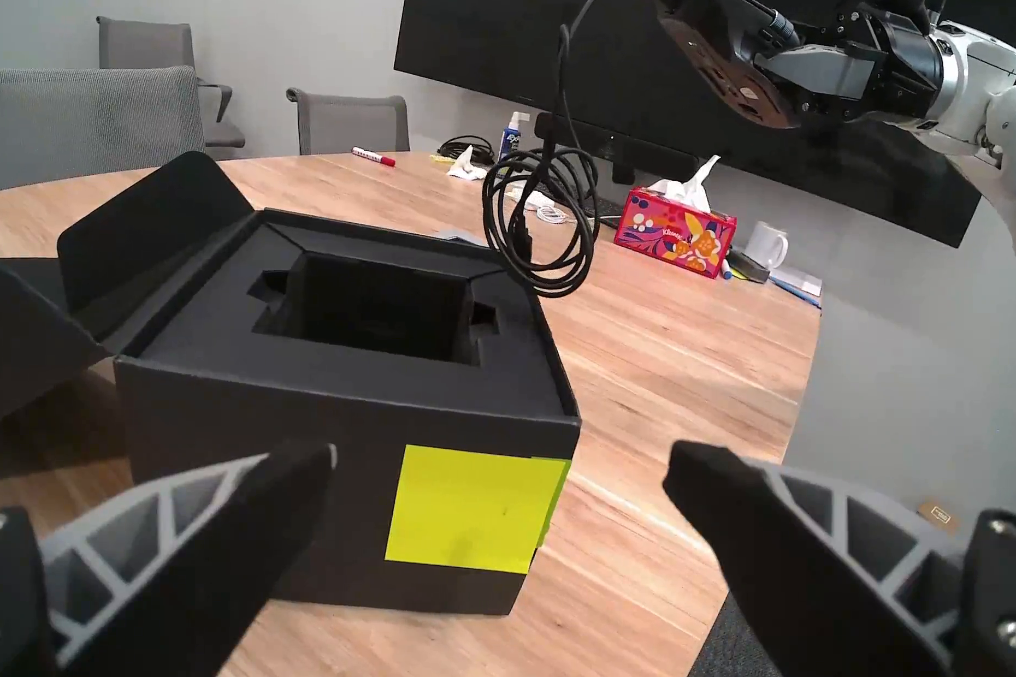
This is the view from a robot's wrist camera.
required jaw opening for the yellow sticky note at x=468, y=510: 7.8 centimeters.
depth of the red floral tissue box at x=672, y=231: 109.6 centimeters.
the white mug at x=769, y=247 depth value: 123.6 centimeters.
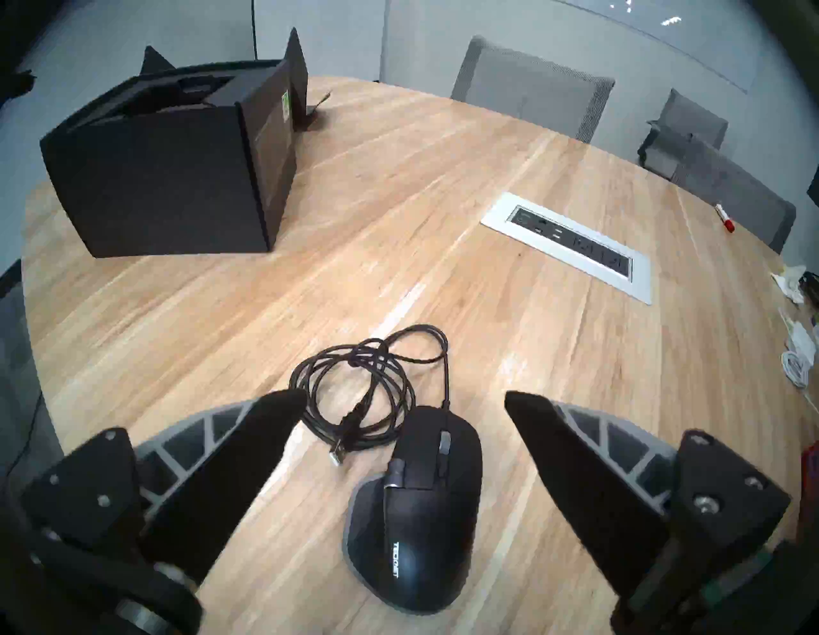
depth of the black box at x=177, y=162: 24.2 centimeters.
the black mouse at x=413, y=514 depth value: 15.6 centimeters.
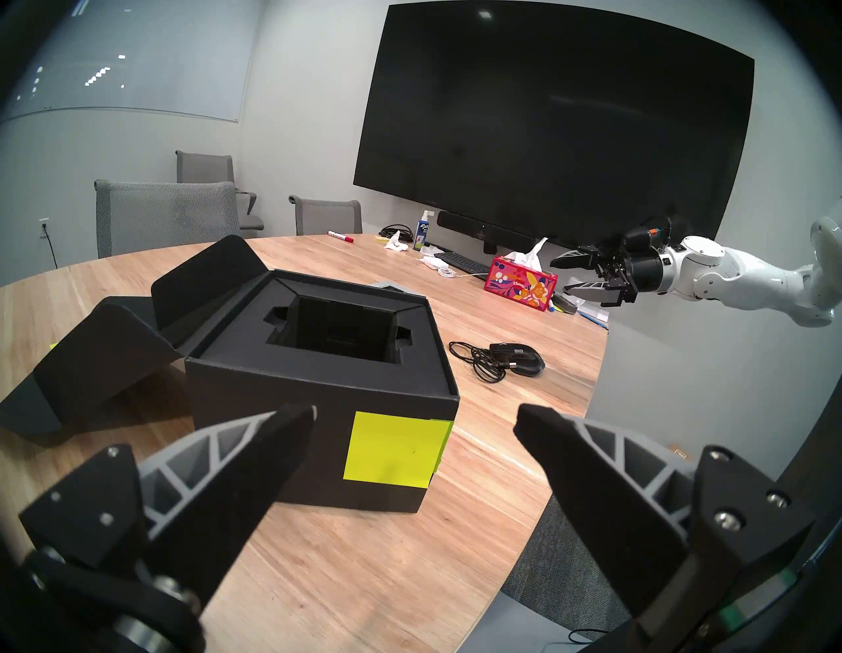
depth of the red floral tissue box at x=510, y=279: 110.9 centimeters.
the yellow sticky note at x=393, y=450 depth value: 26.4 centimeters.
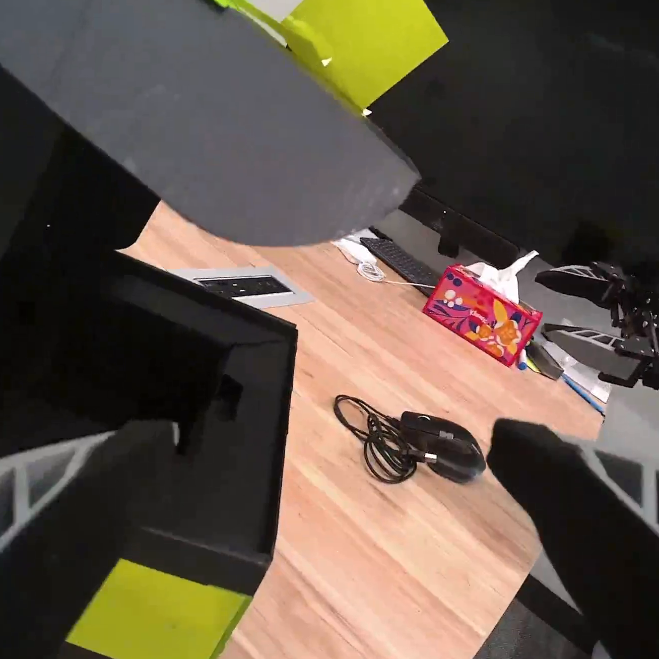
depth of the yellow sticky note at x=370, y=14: 23.8 centimeters.
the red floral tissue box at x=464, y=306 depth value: 106.7 centimeters.
